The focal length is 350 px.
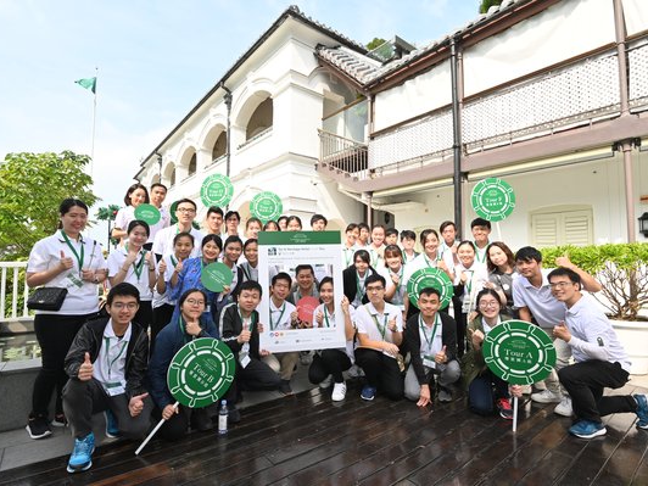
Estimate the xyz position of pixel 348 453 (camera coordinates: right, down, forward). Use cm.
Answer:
(19, 163, 268)

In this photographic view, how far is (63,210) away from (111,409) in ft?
5.67

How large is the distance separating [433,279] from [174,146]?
65.7ft

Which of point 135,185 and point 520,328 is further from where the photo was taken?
point 135,185

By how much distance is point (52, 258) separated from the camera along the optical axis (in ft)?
9.27

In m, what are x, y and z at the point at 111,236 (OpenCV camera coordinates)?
(-2.68, -0.08, 4.29)

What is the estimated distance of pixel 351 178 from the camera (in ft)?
35.1

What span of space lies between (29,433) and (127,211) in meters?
2.48

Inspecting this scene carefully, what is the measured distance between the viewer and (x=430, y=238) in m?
4.81

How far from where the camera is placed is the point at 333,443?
2.82m

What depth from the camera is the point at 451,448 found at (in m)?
2.77

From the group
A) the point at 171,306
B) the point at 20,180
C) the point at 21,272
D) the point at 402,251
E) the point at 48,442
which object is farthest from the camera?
the point at 20,180

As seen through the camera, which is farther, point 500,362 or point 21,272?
point 21,272

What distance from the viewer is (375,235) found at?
207 inches

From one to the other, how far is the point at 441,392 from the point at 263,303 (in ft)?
6.90

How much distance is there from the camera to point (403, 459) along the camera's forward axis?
8.58ft

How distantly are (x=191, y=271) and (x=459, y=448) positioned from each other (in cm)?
298

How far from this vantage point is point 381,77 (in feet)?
33.3

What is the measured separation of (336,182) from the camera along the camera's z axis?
443 inches

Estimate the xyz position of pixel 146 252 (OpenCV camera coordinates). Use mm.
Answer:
(-1812, 99, 3482)

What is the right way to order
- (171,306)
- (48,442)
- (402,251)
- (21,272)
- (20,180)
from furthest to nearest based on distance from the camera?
(20,180) → (21,272) → (402,251) → (171,306) → (48,442)

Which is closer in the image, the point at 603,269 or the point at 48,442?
the point at 48,442

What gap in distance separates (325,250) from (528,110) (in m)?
6.50
